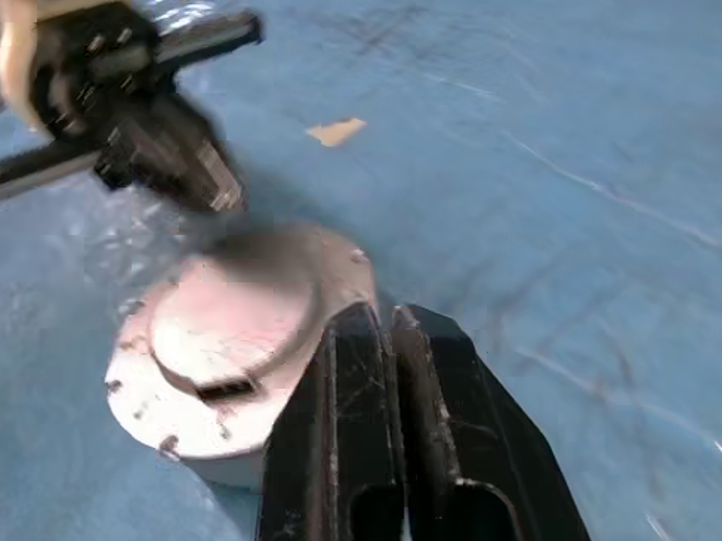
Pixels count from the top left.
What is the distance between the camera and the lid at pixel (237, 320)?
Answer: 175mm
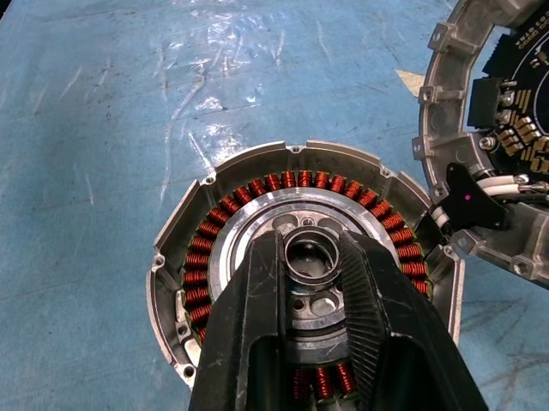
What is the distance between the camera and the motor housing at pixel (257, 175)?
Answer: 122mm
